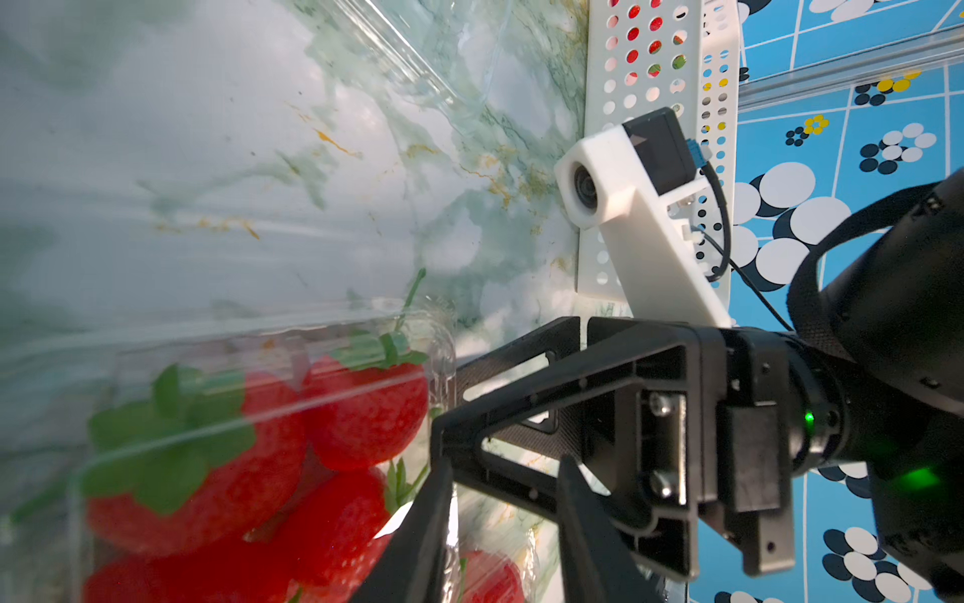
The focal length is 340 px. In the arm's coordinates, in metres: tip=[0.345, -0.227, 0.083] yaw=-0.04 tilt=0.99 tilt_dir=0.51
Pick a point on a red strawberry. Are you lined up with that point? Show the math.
Red strawberry: at (493, 579)
Going straight down, the gripper lands at: (365, 415)
Error right in the picture ≈ 0.045 m
Error up in the picture ≈ -0.078 m
Picture right, in the arm's axes = (cos(yaw), sin(yaw)) = (cos(-0.04), sin(-0.04)) = (0.999, -0.040)
Picture up, in the arm's axes = (-sin(yaw), cos(yaw)) = (0.040, 0.999)
Move = error right × picture right + error up × picture up = 0.045 × (0.999, -0.040) + (-0.078) × (0.040, 0.999) = (0.042, -0.080) m
New position = tip + move = (0.345, -0.227) + (0.042, -0.080) = (0.387, -0.307) m
Length of the move = √(0.042² + (-0.080)²) = 0.090 m
Lined up (within 0.02 m)? 0.090 ≥ 0.02, so no
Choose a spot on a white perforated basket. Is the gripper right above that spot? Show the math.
White perforated basket: at (624, 97)
Going straight down, the gripper lands at: (365, 415)
Error right in the picture ≈ 0.172 m
Error up in the picture ≈ 0.173 m
Picture right, in the arm's axes = (cos(yaw), sin(yaw)) = (cos(-0.04), sin(-0.04)) = (0.999, -0.040)
Picture up, in the arm's axes = (-sin(yaw), cos(yaw)) = (0.040, 0.999)
Move = error right × picture right + error up × picture up = 0.172 × (0.999, -0.040) + 0.173 × (0.040, 0.999) = (0.179, 0.166) m
New position = tip + move = (0.345, -0.227) + (0.179, 0.166) = (0.524, -0.061) m
Length of the move = √(0.179² + 0.166²) = 0.244 m
Lined up (within 0.02 m)? 0.244 ≥ 0.02, so no
